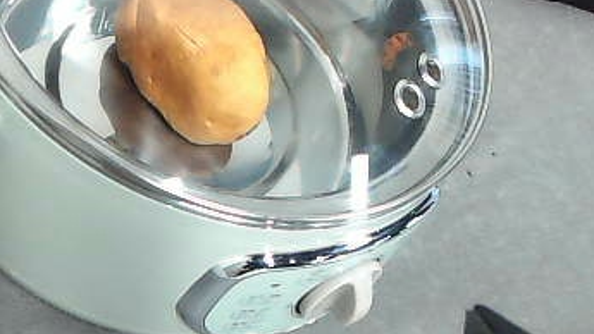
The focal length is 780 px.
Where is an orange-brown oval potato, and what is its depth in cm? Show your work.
Location: (190, 49)
Endpoints: (145, 97), (242, 12)
Span in the image = √((242 − 145)² + (97 − 12)²) = 129 px
Physical span ≈ 6.3 cm
Distance = focal length × physical span / span in the image = 780 × 6.3 / 129 = 38.1 cm
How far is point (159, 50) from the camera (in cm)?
36.1
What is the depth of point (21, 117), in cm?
26.6
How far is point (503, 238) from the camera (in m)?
0.499
